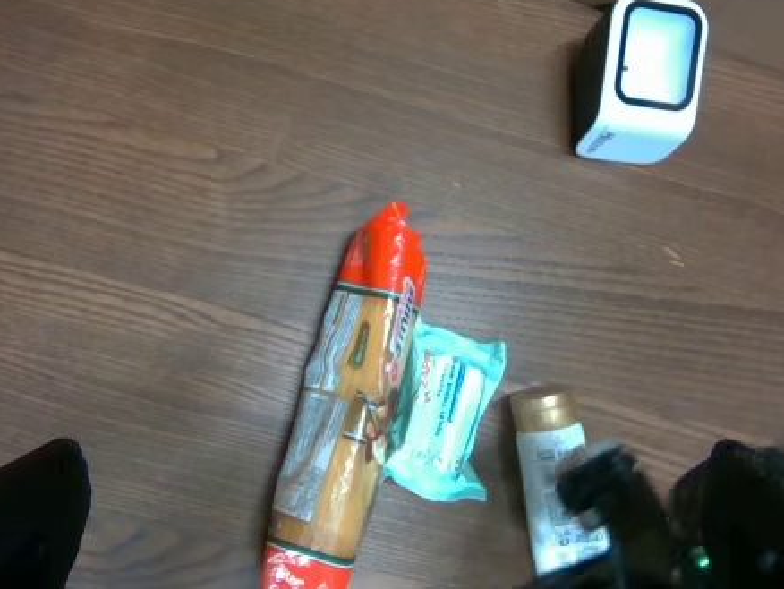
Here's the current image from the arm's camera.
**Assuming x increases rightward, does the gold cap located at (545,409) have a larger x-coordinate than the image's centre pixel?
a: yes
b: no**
a

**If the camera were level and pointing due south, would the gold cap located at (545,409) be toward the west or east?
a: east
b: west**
b

